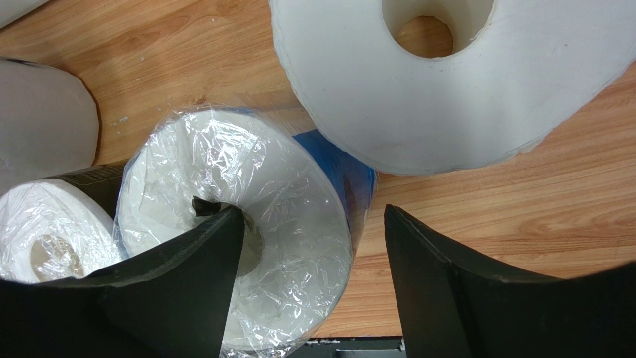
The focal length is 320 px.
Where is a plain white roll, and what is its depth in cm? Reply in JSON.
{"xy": [448, 112], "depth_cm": 10.6}
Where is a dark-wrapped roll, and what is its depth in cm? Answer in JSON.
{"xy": [44, 223], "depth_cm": 16.3}
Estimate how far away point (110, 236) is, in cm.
16.1
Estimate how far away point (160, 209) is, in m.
0.140
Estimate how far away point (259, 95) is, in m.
0.228
